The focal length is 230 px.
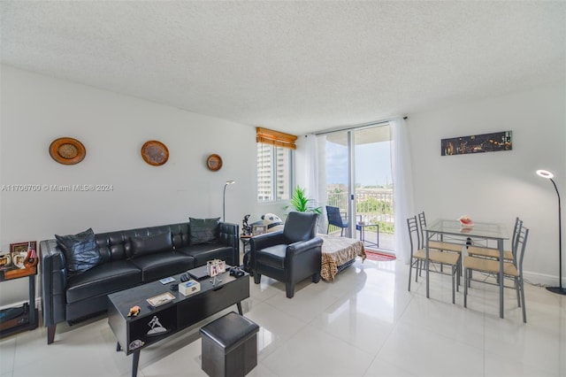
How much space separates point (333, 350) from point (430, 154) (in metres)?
3.43

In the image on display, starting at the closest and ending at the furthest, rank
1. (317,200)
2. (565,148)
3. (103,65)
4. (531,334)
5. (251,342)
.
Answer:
(251,342)
(531,334)
(103,65)
(565,148)
(317,200)

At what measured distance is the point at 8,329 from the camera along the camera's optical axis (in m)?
2.09

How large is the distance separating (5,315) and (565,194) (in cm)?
630

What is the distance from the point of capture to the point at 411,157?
13.3 ft

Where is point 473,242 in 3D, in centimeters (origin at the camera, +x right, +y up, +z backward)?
(284, -80, -348)

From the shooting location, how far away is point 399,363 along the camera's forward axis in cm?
177

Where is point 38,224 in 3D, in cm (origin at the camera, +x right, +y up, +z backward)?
(-276, -40, -263)

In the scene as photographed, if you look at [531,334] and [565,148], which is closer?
[531,334]

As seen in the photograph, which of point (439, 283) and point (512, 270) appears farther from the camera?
point (439, 283)

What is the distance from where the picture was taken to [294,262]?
2783mm

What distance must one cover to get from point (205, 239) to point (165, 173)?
3.99 ft

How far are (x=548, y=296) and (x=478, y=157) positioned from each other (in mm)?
1905

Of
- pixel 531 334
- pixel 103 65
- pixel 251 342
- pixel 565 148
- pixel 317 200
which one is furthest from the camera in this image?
pixel 317 200

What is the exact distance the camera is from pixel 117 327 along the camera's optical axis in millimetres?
1773

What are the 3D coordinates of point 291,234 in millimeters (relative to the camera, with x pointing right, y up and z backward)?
(129, -701, -3586)

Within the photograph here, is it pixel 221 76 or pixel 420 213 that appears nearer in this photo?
pixel 221 76

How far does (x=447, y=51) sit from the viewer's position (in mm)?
2203

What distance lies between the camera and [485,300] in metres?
2.66

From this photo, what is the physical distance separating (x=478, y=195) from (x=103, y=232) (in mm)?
5325

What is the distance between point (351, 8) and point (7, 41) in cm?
293

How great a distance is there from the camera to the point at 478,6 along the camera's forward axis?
65.3 inches

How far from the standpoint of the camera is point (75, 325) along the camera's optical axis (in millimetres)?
2264
